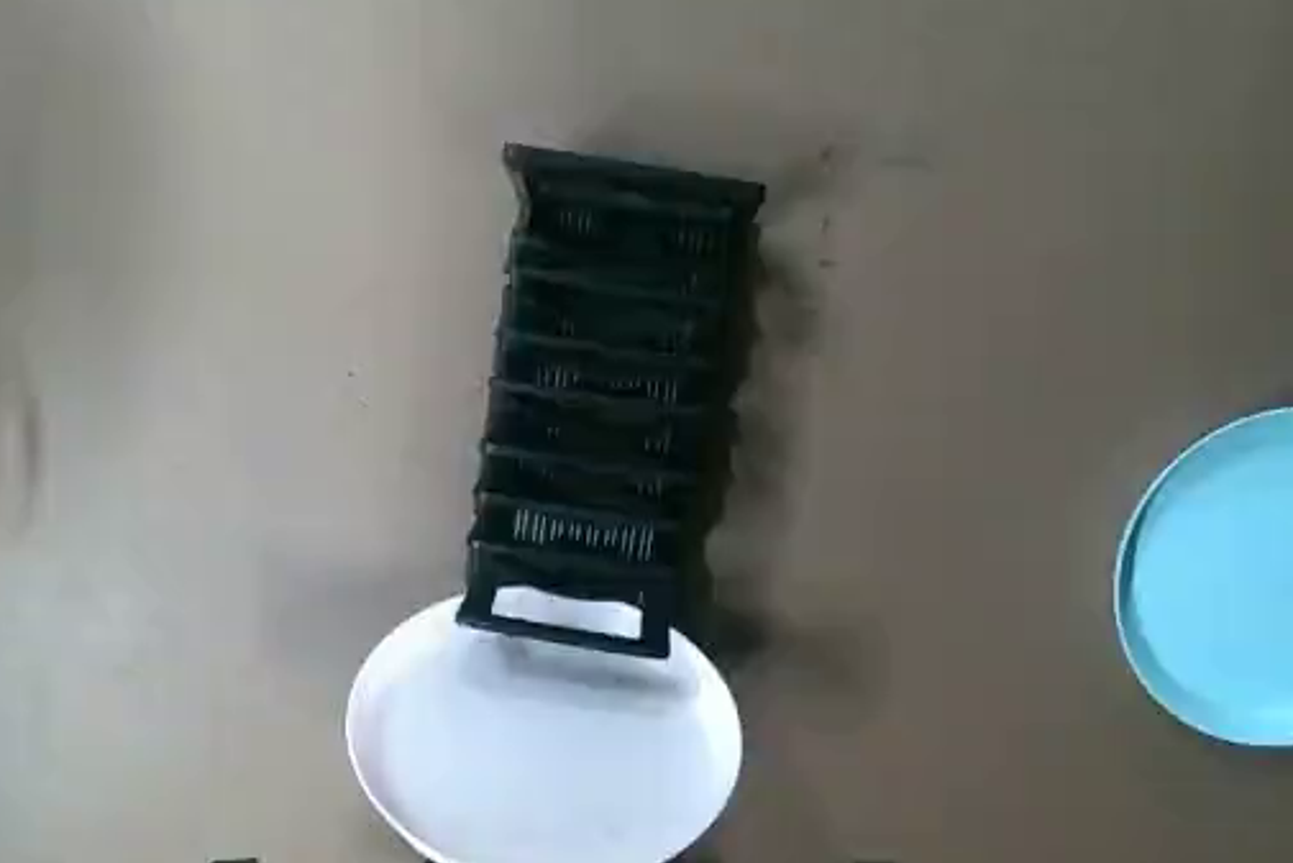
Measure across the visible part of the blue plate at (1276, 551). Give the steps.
Real size ≈ 18.3 cm
Edge pixels: (1273, 411), (1273, 743)
Apparent size = 743 − 411 = 332 px
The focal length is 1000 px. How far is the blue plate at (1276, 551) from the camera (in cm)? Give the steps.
Depth = focal length × real size / apparent size = 1000 × 18.3 / 332 = 55.1 cm
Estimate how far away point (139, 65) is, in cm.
51.6
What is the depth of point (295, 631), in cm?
56.3
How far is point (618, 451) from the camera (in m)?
0.509
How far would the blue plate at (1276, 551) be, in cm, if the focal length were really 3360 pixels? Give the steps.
Depth = focal length × real size / apparent size = 3360 × 18.3 / 332 = 185.2 cm
